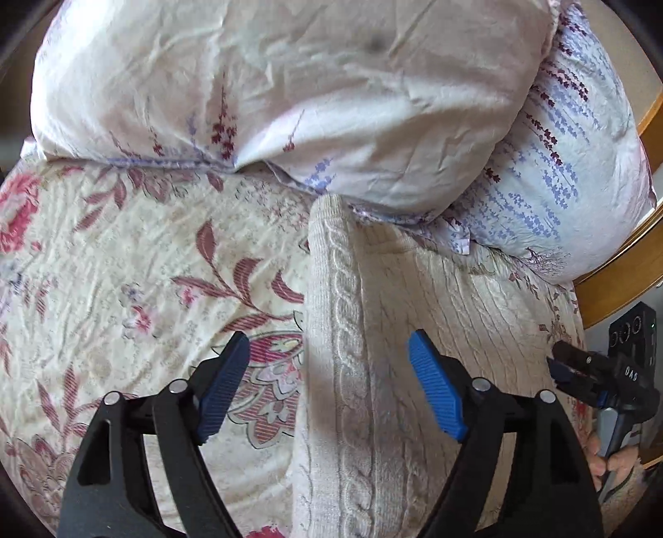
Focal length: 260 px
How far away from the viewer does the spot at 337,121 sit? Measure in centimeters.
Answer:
around 14.5 centimeters
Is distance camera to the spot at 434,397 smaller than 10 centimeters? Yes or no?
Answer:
yes
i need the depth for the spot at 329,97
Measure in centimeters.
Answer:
around 13.5 centimeters
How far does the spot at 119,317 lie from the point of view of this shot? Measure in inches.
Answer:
around 4.8 inches
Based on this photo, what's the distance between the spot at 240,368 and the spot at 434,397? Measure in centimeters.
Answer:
around 7.6 centimeters
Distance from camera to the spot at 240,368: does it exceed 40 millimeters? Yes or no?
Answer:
yes
